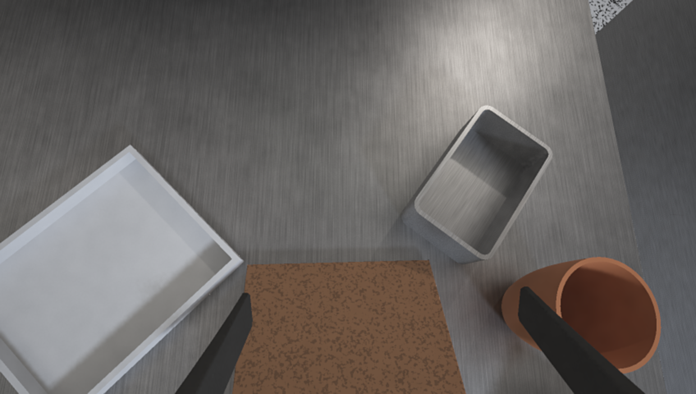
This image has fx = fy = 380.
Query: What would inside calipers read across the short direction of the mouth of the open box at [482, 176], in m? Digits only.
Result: 0.061
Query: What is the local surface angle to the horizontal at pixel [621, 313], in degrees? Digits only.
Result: 87
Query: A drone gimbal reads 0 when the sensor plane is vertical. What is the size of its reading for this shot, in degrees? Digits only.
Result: 74
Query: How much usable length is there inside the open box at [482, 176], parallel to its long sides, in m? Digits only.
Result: 0.101
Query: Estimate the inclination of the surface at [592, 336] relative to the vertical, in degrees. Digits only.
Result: 7
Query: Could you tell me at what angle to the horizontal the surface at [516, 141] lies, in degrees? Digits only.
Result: 90
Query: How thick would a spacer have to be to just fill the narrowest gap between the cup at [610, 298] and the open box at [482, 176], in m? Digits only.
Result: 0.027
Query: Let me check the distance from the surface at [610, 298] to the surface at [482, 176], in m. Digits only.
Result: 0.124
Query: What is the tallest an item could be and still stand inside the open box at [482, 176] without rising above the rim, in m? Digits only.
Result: 0.035
